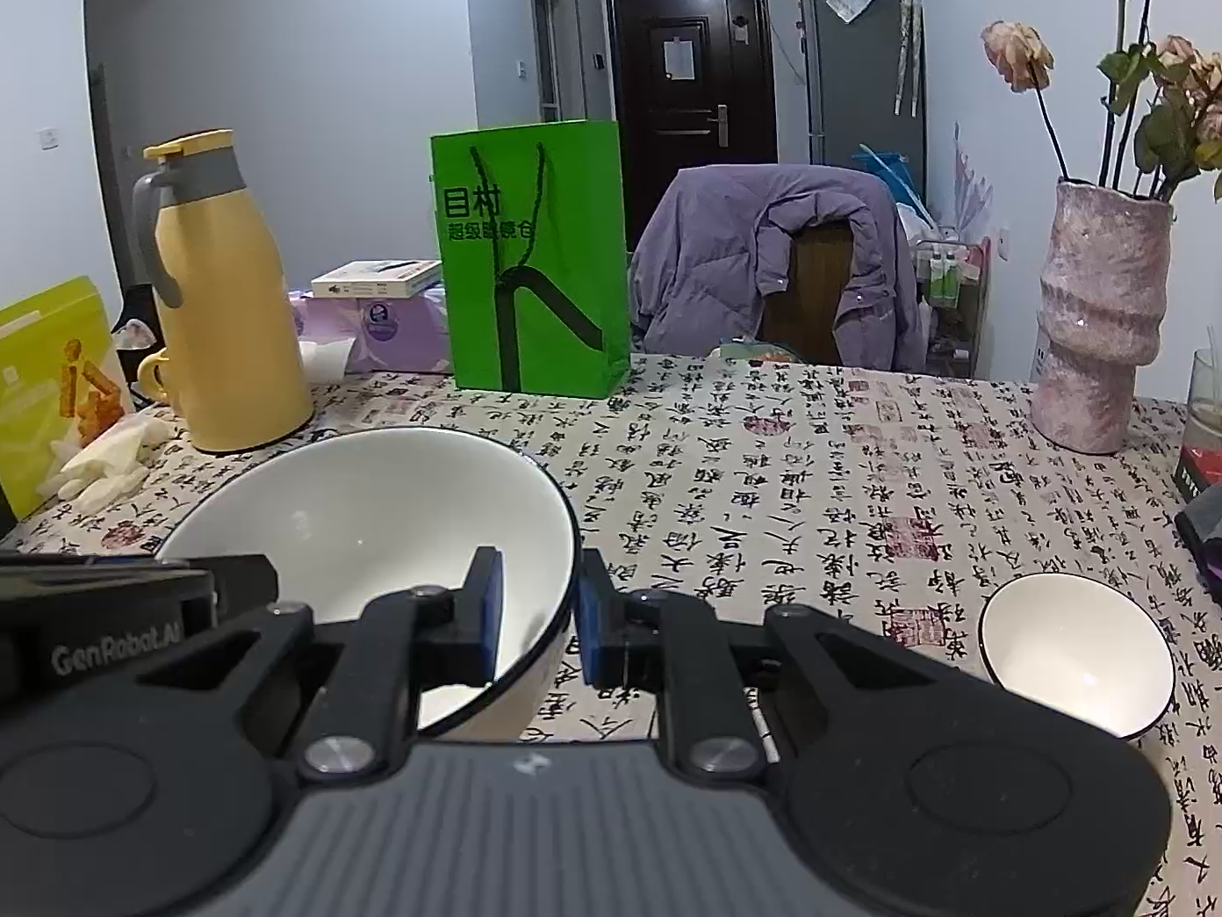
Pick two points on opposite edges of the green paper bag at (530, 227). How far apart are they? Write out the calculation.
Physical size ≈ 27.4 cm
Edges: (523, 126), (543, 392)
Size in pixels = sqrt((543 - 523)^2 + (392 - 126)^2) = 267 px
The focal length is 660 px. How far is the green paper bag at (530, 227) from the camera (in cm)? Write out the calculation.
Distance from the camera = focal length * physical size / size in pixels = 660 * 27.4 / 267 = 67.7 cm
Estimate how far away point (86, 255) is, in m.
2.364
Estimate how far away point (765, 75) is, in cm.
416.9
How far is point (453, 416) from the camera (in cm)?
64.5
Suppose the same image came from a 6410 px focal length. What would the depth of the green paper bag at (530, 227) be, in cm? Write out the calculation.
Distance from the camera = focal length * physical size / size in pixels = 6410 * 27.4 / 267 = 657.8 cm
